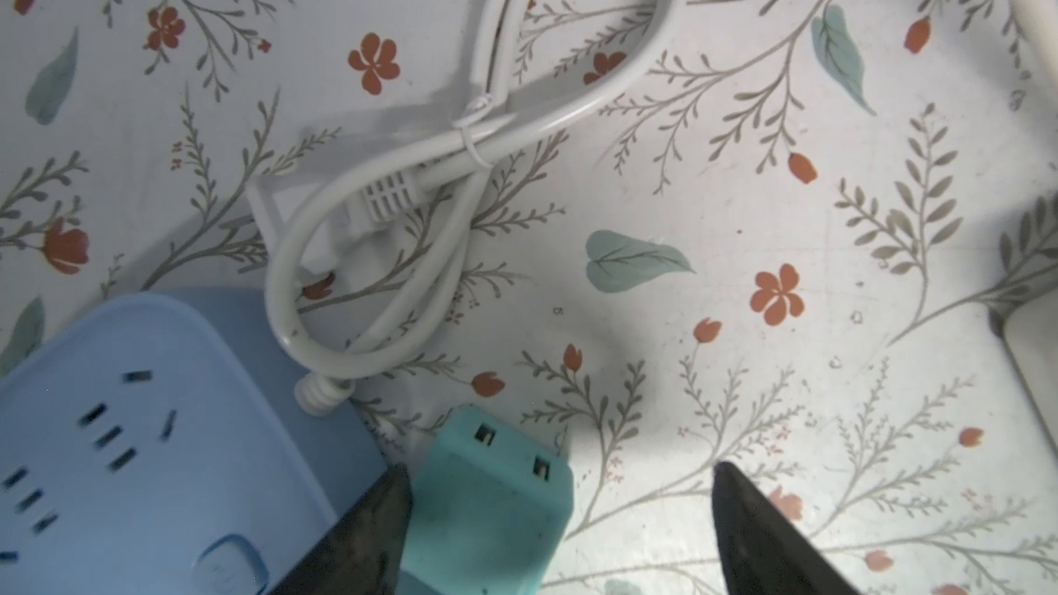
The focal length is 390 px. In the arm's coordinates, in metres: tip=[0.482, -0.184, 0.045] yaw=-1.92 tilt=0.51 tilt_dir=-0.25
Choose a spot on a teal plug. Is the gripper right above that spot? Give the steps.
Teal plug: at (485, 505)
Where the gripper would land: (560, 467)
Gap right in the image ~ -0.018 m
Gap up in the image ~ -0.006 m
Image right, in the arm's axes = (cos(yaw), sin(yaw)) = (cos(-1.92), sin(-1.92)) = (-0.342, -0.940)
Image up, in the arm's axes = (-sin(yaw), cos(yaw)) = (0.940, -0.342)
Move = gap right * image right + gap up * image up = -0.018 * (-0.342, -0.940) + (-0.006) * (0.940, -0.342) = (0.001, 0.019) m
New position = tip + move = (0.482, -0.184) + (0.001, 0.019) = (0.483, -0.165) m
Distance to move = sqrt(0.001**2 + 0.019**2) = 0.019 m
Lined up (within 0.02 m)? 0.019 < 0.02, so yes
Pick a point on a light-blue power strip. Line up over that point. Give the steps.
Light-blue power strip: at (152, 427)
Where the gripper would land: (560, 467)
Gap right in the image ~ -0.099 m
Gap up in the image ~ 0.013 m
Image right, in the arm's axes = (cos(yaw), sin(yaw)) = (cos(-1.92), sin(-1.92)) = (-0.342, -0.940)
Image up, in the arm's axes = (-sin(yaw), cos(yaw)) = (0.940, -0.342)
Move = gap right * image right + gap up * image up = -0.099 * (-0.342, -0.940) + 0.013 * (0.940, -0.342) = (0.046, 0.089) m
New position = tip + move = (0.482, -0.184) + (0.046, 0.089) = (0.528, -0.095) m
Distance to move = sqrt(0.046**2 + 0.089**2) = 0.100 m
Lined up before the move (within 0.02 m)? 0.100 >= 0.02, so no
